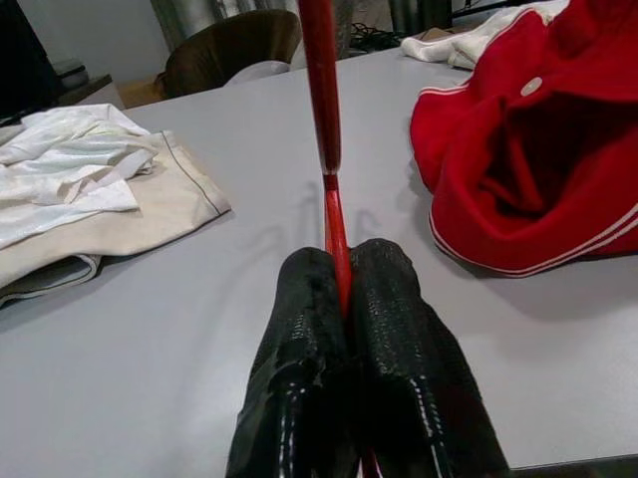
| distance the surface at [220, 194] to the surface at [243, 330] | 14 centimetres |
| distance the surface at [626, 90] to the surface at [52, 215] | 32 centimetres |
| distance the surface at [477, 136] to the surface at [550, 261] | 7 centimetres |
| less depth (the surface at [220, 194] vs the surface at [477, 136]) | The surface at [477, 136] |
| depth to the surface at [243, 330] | 19 centimetres |
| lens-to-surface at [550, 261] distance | 18 centimetres |
